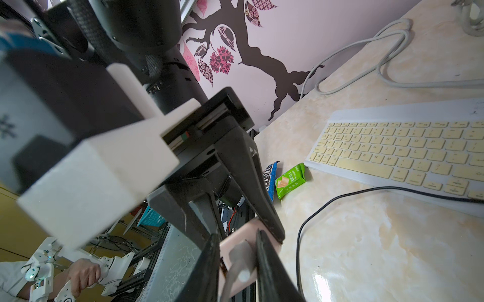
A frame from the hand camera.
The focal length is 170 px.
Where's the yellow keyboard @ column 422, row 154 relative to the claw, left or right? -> right
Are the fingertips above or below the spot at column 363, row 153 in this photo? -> below
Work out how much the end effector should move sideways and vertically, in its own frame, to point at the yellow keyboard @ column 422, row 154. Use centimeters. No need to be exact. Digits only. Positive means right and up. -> 26, -3
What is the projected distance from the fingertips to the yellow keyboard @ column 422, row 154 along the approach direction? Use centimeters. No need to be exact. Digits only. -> 14
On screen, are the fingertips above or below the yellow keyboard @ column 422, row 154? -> below
